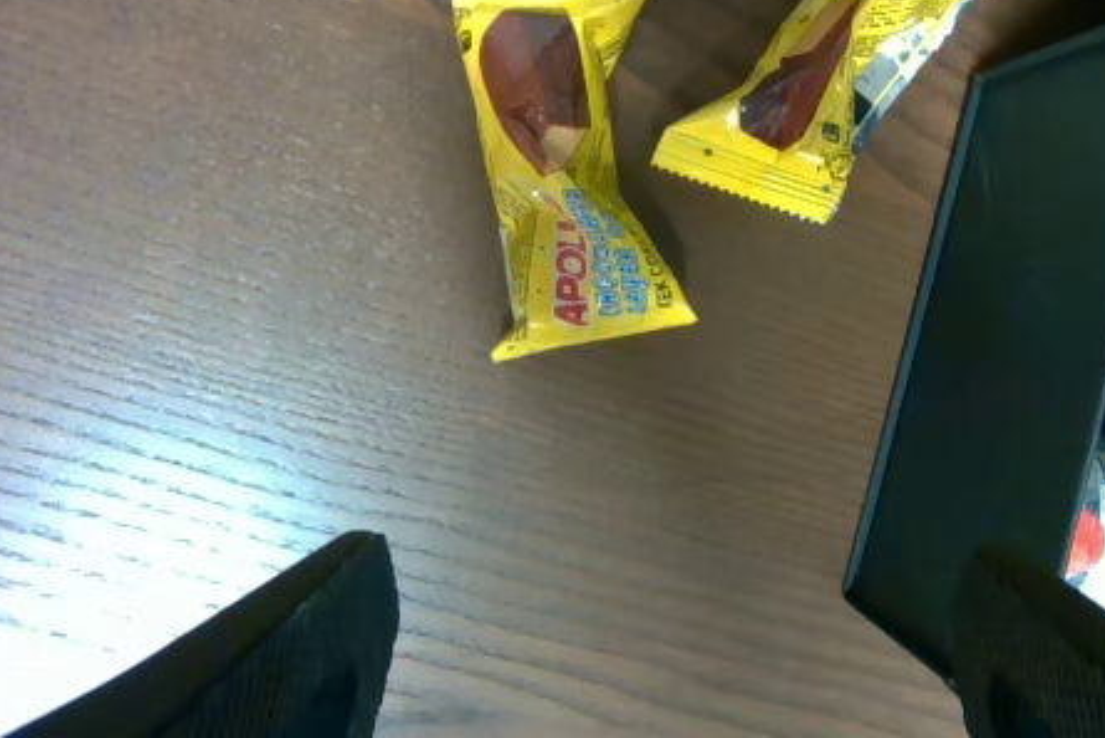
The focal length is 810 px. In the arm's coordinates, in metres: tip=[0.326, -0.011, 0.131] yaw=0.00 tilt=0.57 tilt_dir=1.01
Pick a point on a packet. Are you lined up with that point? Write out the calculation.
Packet: at (545, 8)
Where the gripper would land: (506, 416)
Error right in the picture ≈ 0.005 m
Error up in the picture ≈ 0.109 m
Picture right, in the arm's axes = (cos(yaw), sin(yaw)) = (cos(0.00), sin(0.00)) = (1.000, 0.000)
Picture up, in the arm's axes = (-sin(yaw), cos(yaw)) = (0.000, 1.000)
Move = error right * picture right + error up * picture up = 0.005 * (1.000, 0.000) + 0.109 * (0.000, 1.000) = (0.005, 0.109) m
Goal = tip + move = (0.326, -0.011) + (0.005, 0.109) = (0.331, 0.098) m
Distance to move = sqrt(0.005^2 + 0.109^2) = 0.109 m
Lined up (within 0.02 m)? 0.109 >= 0.02, so no
